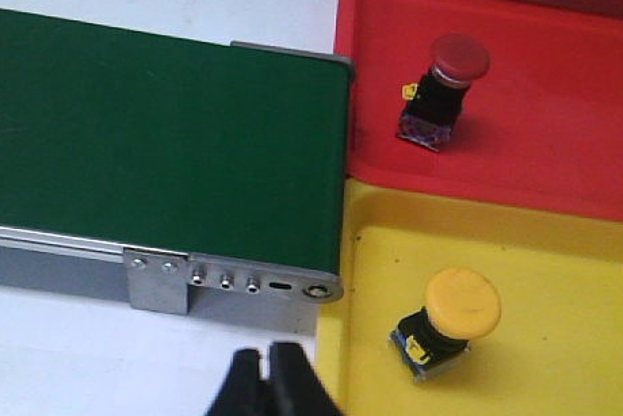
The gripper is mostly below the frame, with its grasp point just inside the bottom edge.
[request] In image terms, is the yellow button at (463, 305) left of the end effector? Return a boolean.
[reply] false
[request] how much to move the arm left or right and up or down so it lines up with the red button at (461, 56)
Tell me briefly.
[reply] Shift 4.6 inches to the right and 0.7 inches up.
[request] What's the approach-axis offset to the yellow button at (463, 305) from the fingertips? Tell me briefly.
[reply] 7.6 inches in the pointing direction.
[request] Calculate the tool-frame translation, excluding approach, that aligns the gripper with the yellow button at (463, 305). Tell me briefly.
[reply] You'd move 3.7 inches to the right and 3.3 inches down.
